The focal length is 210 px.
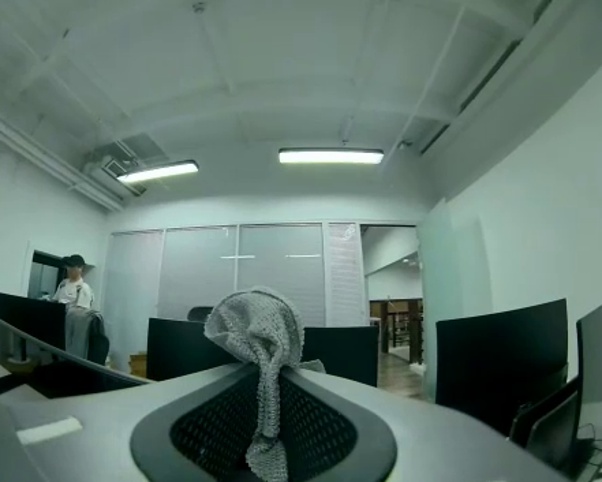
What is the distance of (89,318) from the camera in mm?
833

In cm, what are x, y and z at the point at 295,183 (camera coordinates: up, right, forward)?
(84.1, -7.1, 301.3)

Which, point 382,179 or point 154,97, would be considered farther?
point 382,179

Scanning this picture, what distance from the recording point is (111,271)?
2.495 m

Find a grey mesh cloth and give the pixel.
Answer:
[260, 333]

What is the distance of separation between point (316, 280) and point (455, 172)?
238.0cm

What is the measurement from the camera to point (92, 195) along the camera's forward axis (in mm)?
2233

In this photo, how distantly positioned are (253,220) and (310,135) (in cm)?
153.7

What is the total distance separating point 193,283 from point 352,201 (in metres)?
2.508

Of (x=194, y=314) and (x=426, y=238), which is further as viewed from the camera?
(x=426, y=238)

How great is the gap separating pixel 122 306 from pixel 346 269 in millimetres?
3351

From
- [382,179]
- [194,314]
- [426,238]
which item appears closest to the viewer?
[194,314]

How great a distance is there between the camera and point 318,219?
9.382ft

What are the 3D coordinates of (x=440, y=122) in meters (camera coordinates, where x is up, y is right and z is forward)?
(1.735, 2.027, 2.586)

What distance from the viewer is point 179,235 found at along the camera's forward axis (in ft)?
8.920

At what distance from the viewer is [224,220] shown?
2804 mm

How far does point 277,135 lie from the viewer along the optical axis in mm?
2954

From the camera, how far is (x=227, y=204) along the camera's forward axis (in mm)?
2884
